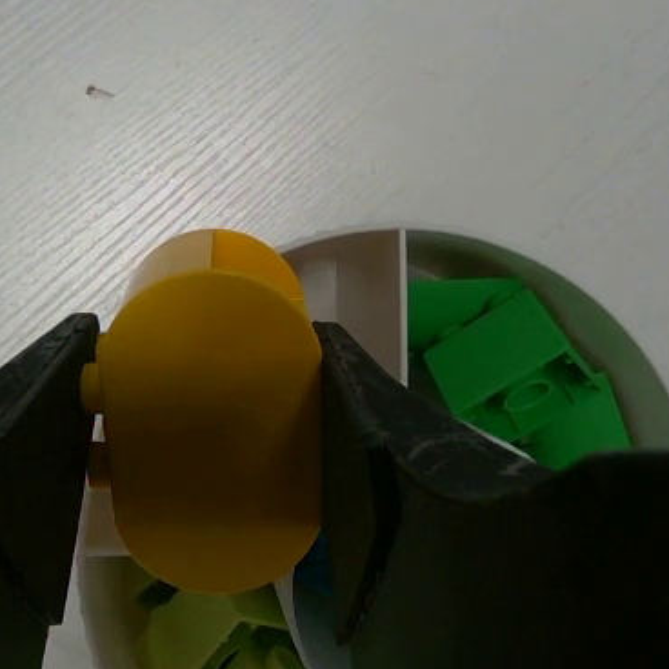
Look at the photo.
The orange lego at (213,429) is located 3 centimetres from the end effector's fingertips.
